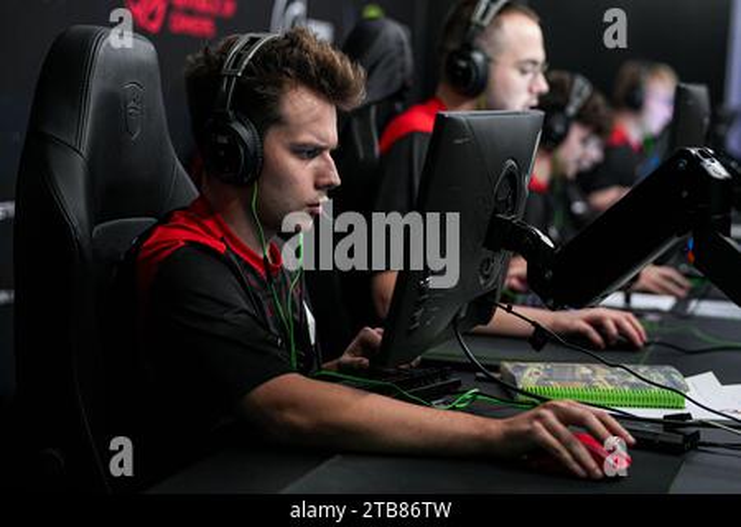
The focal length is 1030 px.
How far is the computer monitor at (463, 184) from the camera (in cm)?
122.1
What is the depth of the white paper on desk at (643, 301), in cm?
231.1
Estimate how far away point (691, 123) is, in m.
2.148
